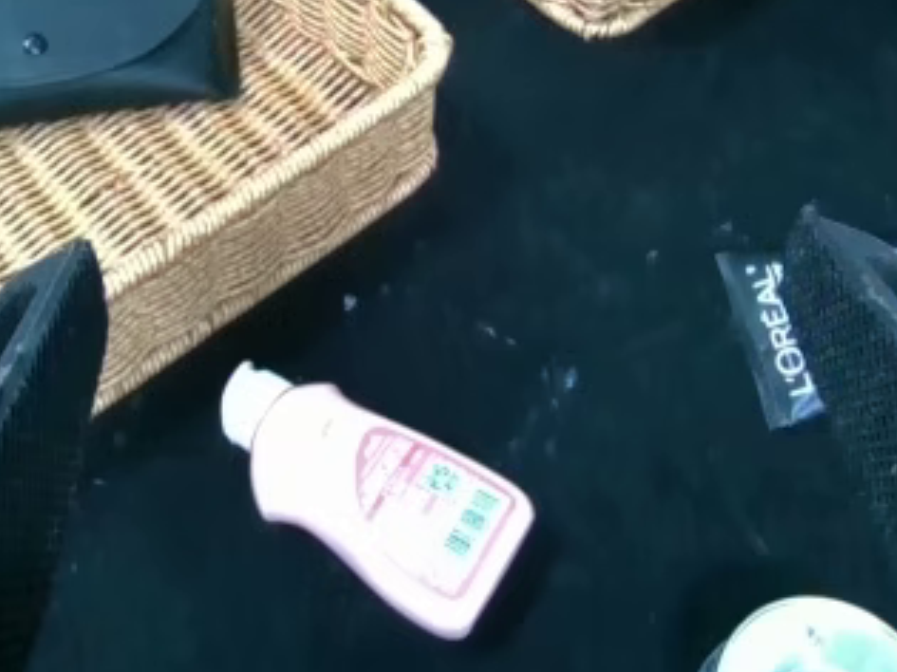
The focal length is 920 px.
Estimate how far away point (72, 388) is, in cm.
10.6
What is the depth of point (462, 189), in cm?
39.7
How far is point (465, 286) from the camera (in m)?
0.373
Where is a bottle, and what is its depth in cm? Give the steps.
Location: (422, 519)
Edges: (224, 420), (503, 574)
Size in the image = sqrt((503 - 224)^2 + (574 - 420)^2) = 319 px
Physical size ≈ 10.8 cm
Distance = focal length * physical size / size in the image = 920 * 10.8 / 319 = 31.1 cm
